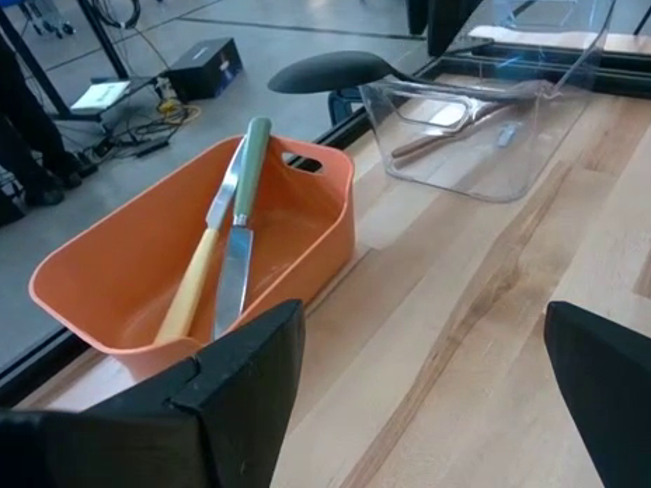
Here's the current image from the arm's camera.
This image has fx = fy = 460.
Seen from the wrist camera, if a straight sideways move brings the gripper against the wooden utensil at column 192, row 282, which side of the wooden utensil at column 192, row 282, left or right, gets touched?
right

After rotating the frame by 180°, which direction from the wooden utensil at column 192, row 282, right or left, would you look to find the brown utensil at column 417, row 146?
left

